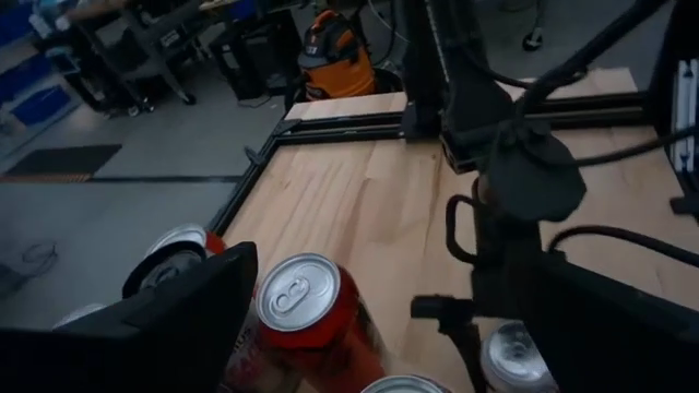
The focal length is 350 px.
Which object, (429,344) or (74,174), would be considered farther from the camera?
(74,174)

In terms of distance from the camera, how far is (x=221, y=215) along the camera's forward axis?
0.706 meters

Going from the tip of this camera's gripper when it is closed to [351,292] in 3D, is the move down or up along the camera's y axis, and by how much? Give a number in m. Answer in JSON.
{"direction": "down", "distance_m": 0.037}

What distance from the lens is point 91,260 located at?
7.029 feet

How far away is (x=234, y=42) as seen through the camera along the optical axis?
108.68 inches

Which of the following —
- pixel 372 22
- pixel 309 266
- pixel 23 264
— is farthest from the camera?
pixel 372 22

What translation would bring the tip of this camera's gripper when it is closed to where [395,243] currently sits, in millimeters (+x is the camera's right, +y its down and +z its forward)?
(59, 50, 444)

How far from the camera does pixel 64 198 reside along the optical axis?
9.263 feet

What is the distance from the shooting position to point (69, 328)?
5.8cm

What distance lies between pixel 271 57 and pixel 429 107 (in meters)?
2.403

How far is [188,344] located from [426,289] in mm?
444

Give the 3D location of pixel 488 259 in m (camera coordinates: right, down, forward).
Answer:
(0.119, 0.052, 0.305)

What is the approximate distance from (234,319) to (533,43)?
2857 millimetres

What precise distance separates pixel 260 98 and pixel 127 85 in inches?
56.24

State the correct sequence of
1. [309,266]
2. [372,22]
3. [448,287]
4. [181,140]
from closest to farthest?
[309,266] < [448,287] < [181,140] < [372,22]

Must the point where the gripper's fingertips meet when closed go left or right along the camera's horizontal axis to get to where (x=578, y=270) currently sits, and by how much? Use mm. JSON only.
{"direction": "right", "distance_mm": 44}

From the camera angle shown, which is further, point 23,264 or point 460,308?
point 23,264

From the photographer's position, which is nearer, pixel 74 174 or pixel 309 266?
pixel 309 266

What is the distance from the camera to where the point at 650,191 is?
48.9 cm

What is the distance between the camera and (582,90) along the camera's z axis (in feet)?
2.215

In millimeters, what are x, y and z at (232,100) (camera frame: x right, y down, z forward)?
(-1095, -904, 3228)

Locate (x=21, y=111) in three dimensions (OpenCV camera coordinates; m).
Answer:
(-3.696, -0.982, 3.915)

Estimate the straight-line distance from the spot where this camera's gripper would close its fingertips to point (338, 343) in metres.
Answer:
0.116

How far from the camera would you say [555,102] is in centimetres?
65.2

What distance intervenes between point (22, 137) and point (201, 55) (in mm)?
2351

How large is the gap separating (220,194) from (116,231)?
0.740 meters

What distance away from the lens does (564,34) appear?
2.412 m
